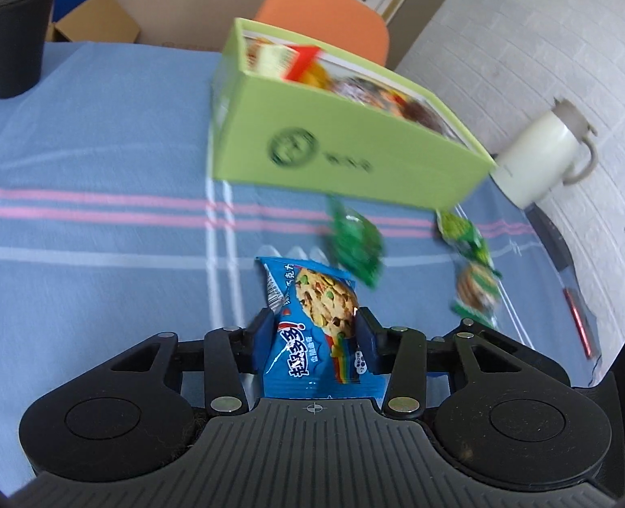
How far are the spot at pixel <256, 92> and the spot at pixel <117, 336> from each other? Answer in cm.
16.0
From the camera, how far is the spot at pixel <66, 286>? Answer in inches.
4.9
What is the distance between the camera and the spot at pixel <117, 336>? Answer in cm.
12.8
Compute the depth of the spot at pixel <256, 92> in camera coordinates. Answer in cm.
16.3
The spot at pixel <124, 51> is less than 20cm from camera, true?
No.
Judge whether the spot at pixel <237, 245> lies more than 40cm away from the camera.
No.
